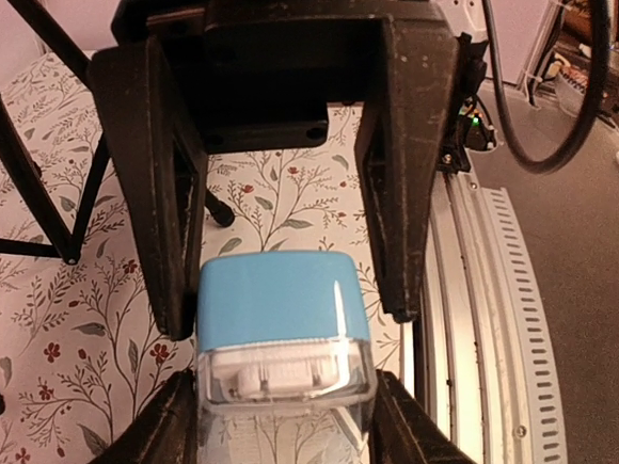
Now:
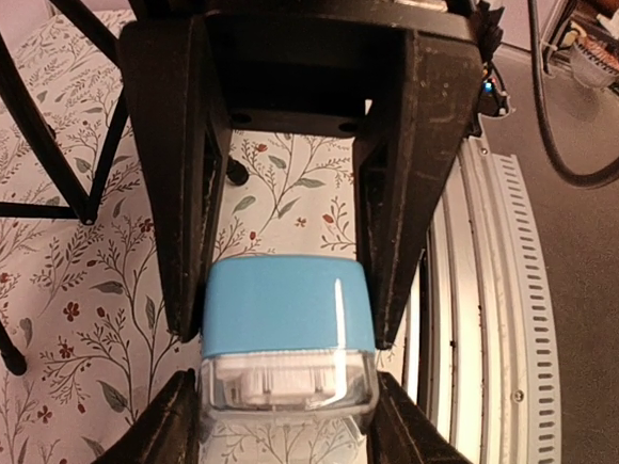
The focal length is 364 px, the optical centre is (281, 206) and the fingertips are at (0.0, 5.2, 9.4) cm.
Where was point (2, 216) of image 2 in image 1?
out of view
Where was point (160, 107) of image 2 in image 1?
[126, 113]
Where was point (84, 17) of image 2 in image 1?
[73, 55]
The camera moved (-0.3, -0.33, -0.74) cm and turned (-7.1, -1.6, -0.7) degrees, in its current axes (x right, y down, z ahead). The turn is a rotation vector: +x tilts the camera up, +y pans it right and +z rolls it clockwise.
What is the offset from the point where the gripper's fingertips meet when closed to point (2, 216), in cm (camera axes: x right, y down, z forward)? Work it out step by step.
In image 1: out of view, so can't triangulate
Estimated depth: about 21.1 cm
Right of the camera: about -20.3 cm
Down from the camera: about 0.7 cm
From the fingertips = (right, down, depth) - fingertips = (-20.3, 0.7, 21.1) - (0.0, 5.2, 9.4) = (-20.3, -4.5, 11.7) cm
Would closing now pinch that exact spot? no
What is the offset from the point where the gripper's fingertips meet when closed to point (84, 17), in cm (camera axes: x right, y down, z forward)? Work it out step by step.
In image 1: (73, 55)
Lens distortion: too large to triangulate
Estimated depth: about 17.2 cm
Right of the camera: about -11.5 cm
Down from the camera: about -11.1 cm
From the fingertips = (right, down, depth) - fingertips = (-11.5, -11.1, 17.2) - (0.0, 5.2, 9.4) = (-11.5, -16.3, 7.8) cm
Would closing now pinch that exact spot? no
